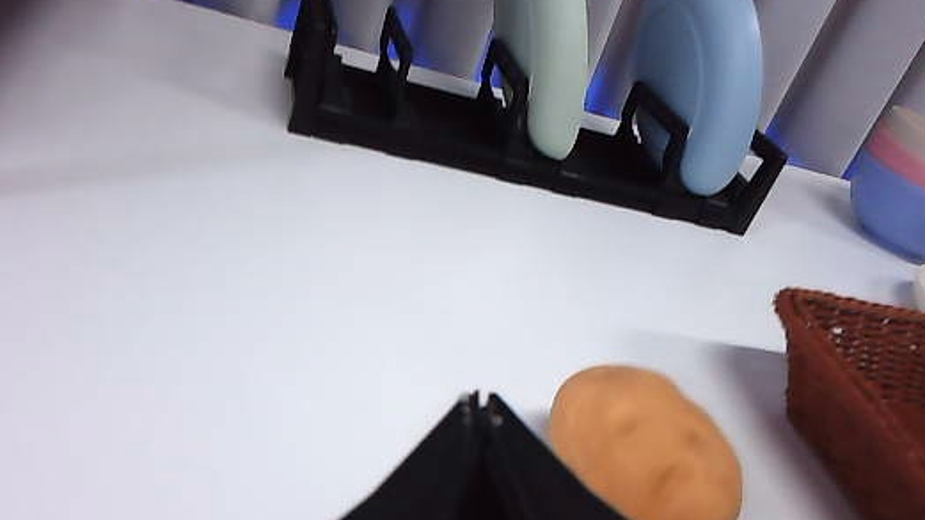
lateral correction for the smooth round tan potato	right 6.3 cm
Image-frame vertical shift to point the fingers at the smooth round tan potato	down
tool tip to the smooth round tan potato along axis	15.5 cm
